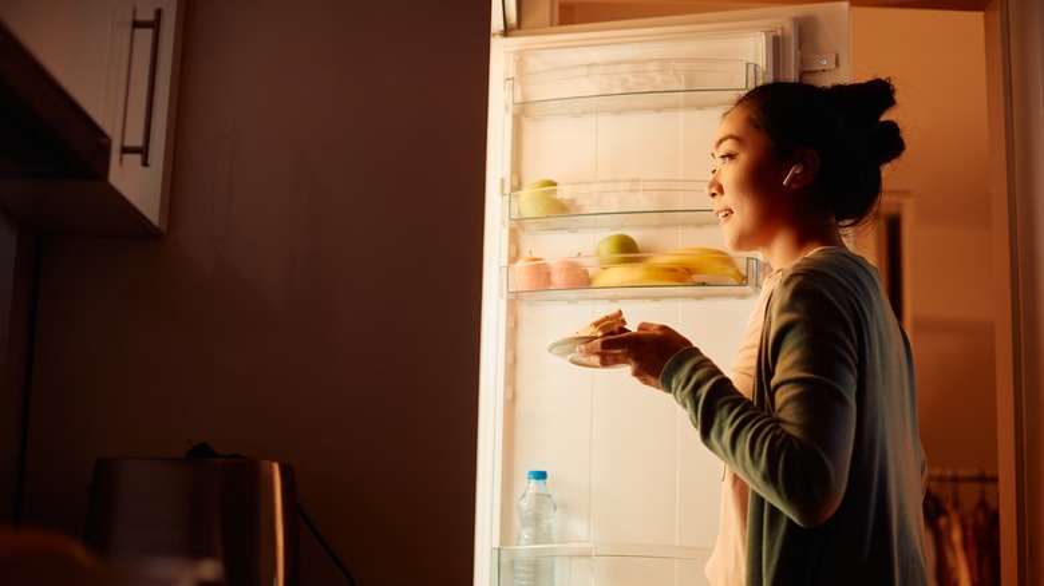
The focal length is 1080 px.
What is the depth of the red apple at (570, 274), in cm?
178.5
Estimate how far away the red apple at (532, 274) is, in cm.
179.1
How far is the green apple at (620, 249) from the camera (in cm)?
180.6
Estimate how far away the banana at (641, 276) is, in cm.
174.4
